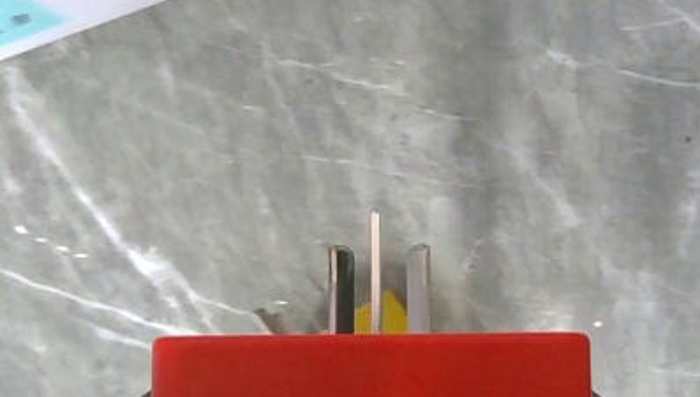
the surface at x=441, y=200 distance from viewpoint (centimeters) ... 27.2
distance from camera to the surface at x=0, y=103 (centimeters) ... 32.2
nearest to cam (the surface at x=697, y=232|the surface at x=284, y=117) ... surface at x=697, y=232
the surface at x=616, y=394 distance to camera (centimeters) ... 26.8
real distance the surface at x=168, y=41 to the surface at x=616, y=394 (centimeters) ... 20.8
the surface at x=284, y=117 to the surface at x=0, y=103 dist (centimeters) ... 12.2
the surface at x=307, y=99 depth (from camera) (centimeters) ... 27.8
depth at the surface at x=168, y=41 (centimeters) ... 29.0
